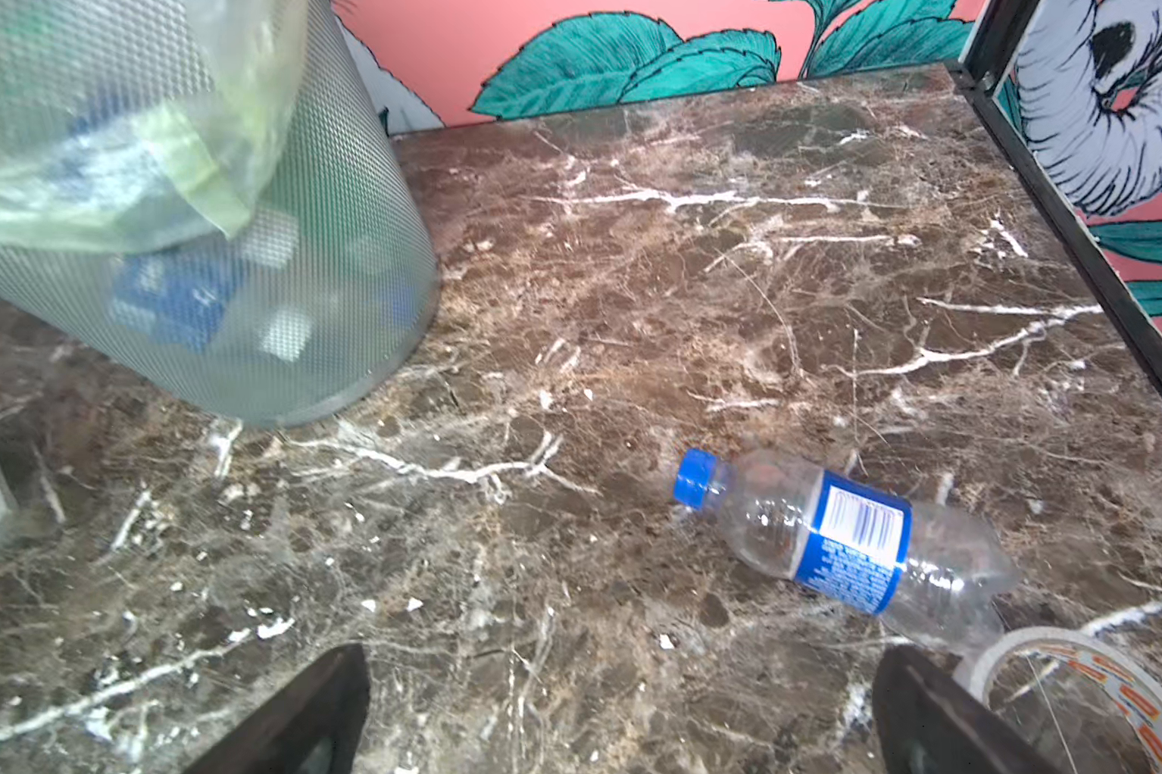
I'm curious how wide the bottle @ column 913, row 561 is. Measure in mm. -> Approximately 53 millimetres.
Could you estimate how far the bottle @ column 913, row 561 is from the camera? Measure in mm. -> Looks like 230 millimetres.
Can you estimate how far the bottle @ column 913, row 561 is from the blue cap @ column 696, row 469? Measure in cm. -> About 10.7 centimetres apart.
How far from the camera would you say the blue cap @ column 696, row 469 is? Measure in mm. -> The depth is 277 millimetres.
